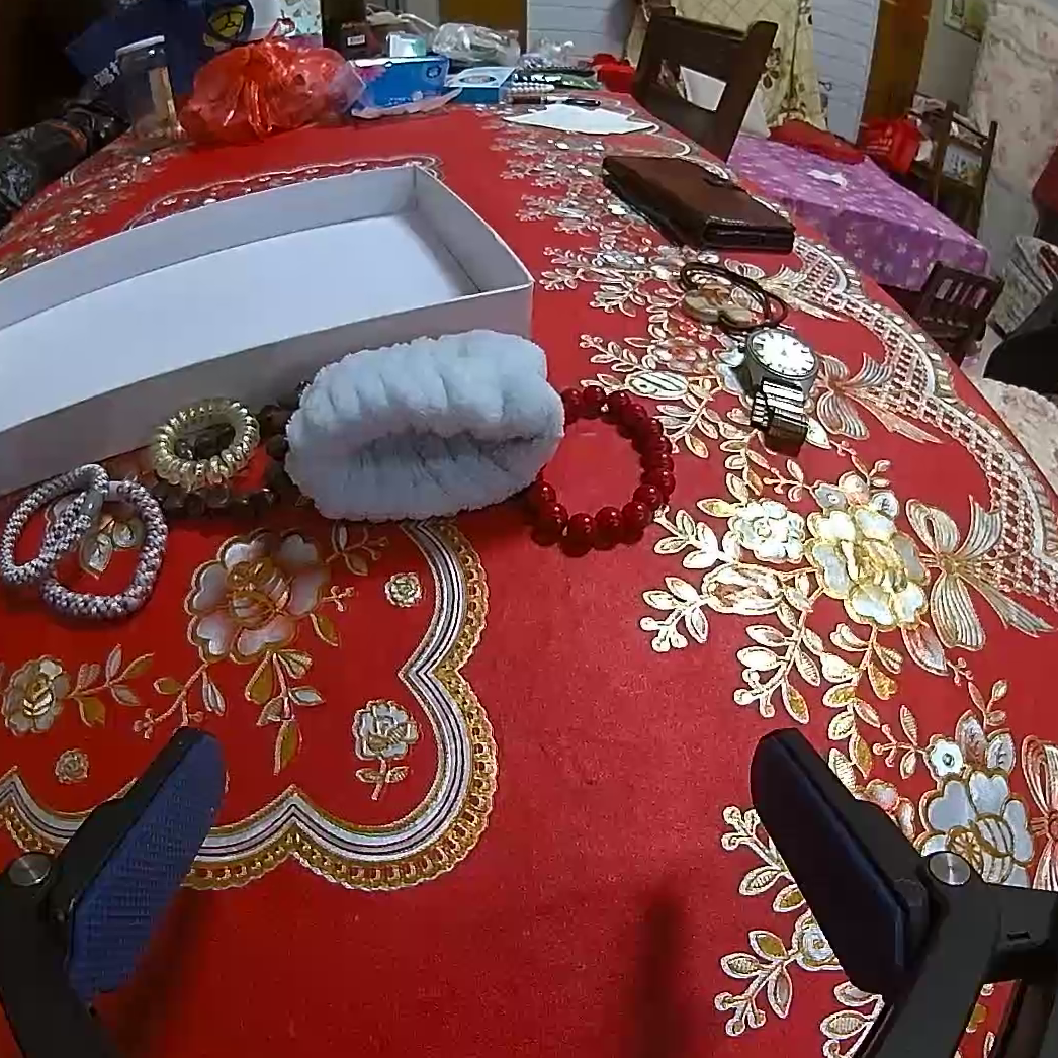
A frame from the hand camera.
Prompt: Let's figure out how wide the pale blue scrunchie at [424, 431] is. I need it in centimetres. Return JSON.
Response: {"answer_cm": 5.4}

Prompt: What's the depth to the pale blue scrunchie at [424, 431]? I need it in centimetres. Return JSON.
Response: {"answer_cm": 16.9}

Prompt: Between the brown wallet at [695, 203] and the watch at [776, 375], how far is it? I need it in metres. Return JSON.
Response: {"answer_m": 0.198}

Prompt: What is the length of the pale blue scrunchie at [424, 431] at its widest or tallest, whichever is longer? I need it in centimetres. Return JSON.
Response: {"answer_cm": 7.8}

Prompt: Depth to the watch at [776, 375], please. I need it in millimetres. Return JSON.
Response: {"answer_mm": 233}

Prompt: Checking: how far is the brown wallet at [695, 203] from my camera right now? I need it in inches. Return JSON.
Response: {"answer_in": 13.7}

